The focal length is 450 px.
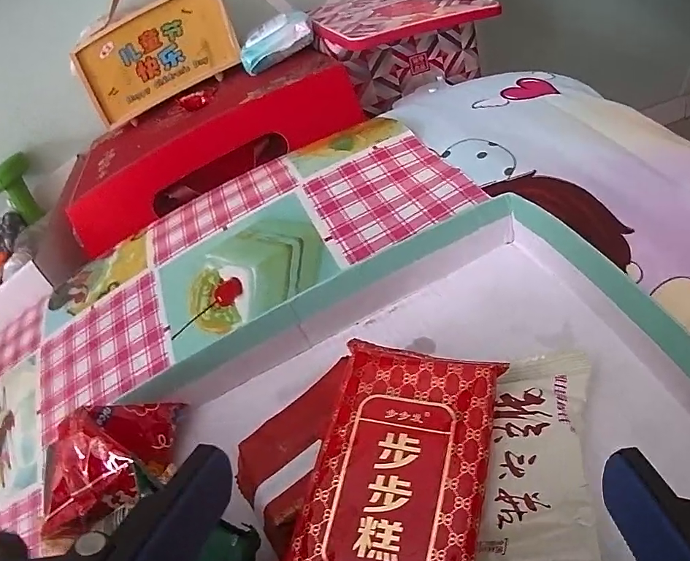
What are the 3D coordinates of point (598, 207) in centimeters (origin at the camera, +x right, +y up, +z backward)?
(14.2, 4.4, -22.4)

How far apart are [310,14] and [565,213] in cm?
47.2

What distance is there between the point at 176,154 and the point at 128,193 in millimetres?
64

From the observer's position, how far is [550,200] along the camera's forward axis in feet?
0.776

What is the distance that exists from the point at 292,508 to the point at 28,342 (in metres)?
0.314

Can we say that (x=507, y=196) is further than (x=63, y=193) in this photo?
No

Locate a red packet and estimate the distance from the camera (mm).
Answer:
(397, 526), 118 mm

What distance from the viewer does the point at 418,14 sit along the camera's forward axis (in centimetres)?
44.3

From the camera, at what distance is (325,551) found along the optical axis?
0.382 feet

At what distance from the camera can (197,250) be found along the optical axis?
0.313 m

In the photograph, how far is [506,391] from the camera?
0.149 m

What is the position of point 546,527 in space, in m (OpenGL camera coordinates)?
(0.061, -0.077, -0.115)

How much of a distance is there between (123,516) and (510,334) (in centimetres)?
18.5

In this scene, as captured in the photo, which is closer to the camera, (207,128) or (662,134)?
(662,134)

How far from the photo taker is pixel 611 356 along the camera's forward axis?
0.161m

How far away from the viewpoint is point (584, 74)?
828 millimetres

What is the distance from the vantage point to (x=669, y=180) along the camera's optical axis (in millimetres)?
227

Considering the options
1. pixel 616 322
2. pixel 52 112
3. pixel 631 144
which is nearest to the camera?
pixel 616 322
